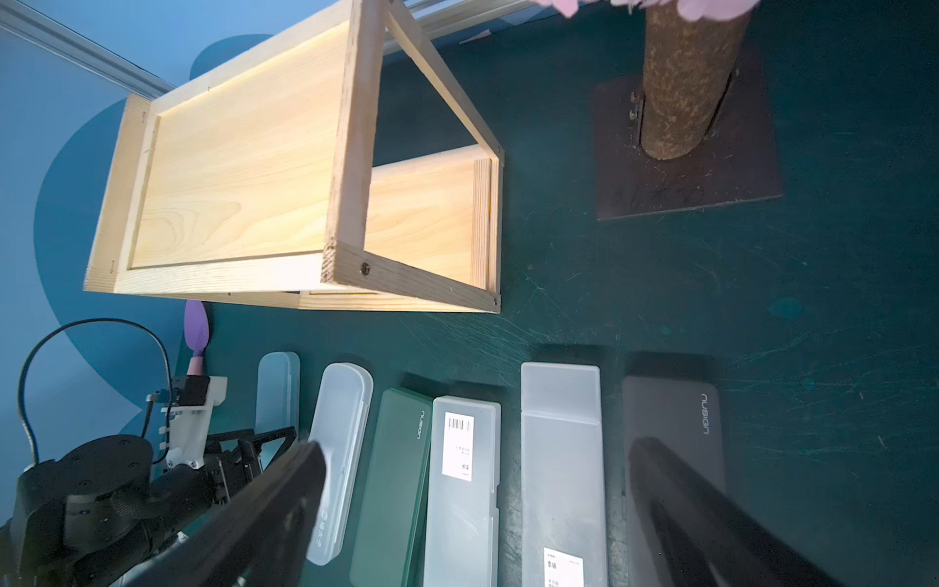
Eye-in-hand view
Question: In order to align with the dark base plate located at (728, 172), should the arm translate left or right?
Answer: right

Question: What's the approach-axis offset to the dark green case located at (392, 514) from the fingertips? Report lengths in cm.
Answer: 15.2

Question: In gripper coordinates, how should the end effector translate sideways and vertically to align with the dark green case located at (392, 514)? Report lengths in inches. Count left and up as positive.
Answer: [+3.3, -11.2]

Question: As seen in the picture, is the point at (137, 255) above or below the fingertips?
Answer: above

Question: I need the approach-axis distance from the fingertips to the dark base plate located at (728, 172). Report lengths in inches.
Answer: 9.4

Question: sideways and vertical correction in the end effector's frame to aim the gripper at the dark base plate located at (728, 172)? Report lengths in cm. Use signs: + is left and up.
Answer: [-22.7, +3.9]

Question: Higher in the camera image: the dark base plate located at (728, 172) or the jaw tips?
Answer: the dark base plate located at (728, 172)

